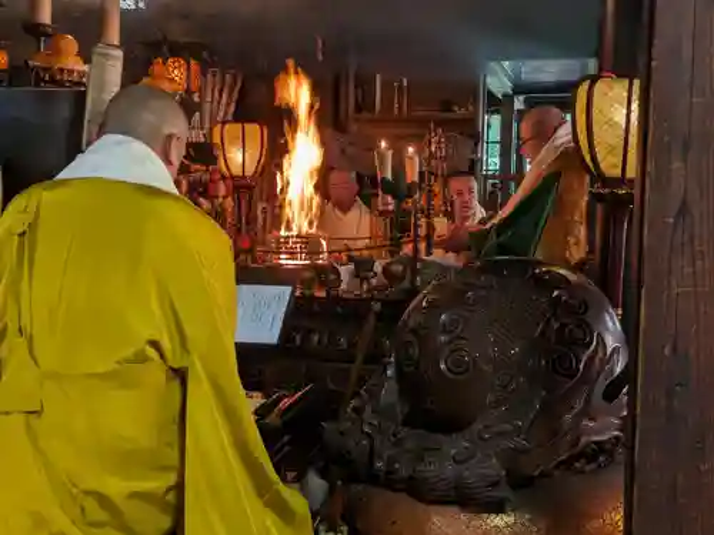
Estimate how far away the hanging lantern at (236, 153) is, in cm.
476.2
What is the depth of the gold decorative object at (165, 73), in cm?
659.8
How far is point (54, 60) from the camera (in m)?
3.651
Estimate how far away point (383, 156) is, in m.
5.465
